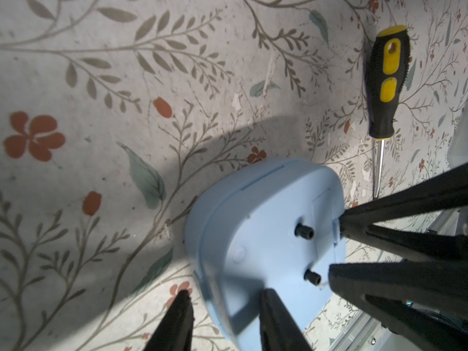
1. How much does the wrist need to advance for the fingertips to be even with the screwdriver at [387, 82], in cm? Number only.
11.7
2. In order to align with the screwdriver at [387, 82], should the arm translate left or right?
right
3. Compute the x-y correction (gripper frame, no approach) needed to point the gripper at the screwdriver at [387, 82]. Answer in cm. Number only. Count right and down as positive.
(13.0, -8.1)
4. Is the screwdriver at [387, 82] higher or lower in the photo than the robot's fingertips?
higher
